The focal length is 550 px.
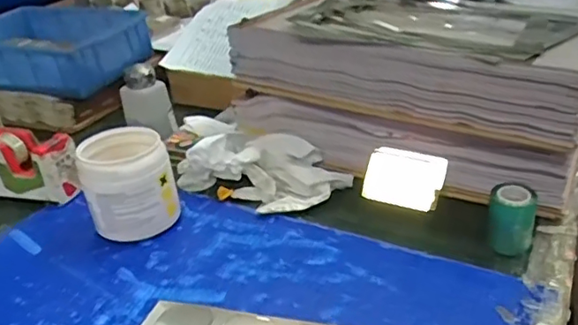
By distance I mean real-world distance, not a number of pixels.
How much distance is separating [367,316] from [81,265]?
32.1 cm

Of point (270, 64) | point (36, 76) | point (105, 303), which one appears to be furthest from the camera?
point (36, 76)

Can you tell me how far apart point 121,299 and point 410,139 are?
36.9 cm

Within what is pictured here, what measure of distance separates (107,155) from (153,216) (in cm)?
10.8

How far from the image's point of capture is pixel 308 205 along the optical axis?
2.214 feet

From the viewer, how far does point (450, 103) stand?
603 mm

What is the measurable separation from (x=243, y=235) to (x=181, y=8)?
25.66 inches

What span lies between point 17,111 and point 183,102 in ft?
0.828

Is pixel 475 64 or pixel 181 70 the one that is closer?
pixel 475 64

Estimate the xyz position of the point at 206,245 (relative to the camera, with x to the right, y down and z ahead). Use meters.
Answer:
(-0.092, 0.094, 0.639)

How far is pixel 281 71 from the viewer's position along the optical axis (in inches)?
28.46

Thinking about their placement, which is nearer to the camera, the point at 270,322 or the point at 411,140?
the point at 270,322

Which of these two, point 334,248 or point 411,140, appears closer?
point 334,248

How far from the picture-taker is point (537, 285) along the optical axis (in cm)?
52.8

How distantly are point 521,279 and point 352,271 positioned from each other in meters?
0.176

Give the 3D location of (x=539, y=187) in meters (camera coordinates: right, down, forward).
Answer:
(0.297, 0.030, 0.618)

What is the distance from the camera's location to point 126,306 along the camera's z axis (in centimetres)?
56.6

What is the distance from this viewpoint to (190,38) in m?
1.016

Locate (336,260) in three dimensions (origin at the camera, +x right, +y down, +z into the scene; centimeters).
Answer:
(5.2, 10.6, 58.8)

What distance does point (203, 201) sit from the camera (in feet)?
2.358

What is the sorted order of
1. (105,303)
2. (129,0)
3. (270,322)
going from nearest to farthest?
(270,322) → (105,303) → (129,0)

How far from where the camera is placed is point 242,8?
1.005 meters

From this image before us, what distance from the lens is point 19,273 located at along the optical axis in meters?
0.625
